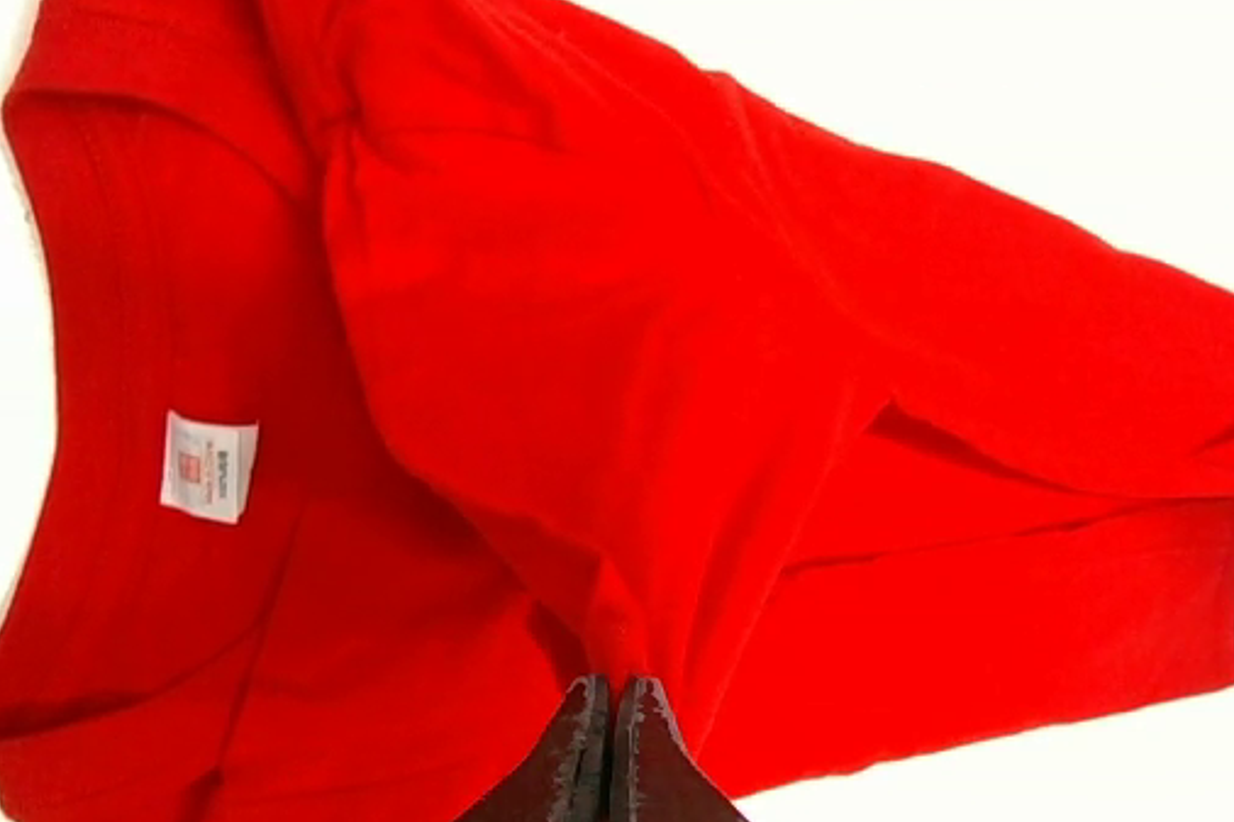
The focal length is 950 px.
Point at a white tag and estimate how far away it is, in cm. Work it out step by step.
Pixel: (210, 457)
Endpoints: (165, 463), (249, 475)
Span in the image = √((249 − 165)² + (475 − 463)²) = 85 px
Real span ≈ 2.3 cm
Distance from the camera = focal length × real span / span in the image = 950 × 2.3 / 85 = 25.7 cm
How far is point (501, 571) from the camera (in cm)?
29.9
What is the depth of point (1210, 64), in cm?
48.2
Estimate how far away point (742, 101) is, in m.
0.32
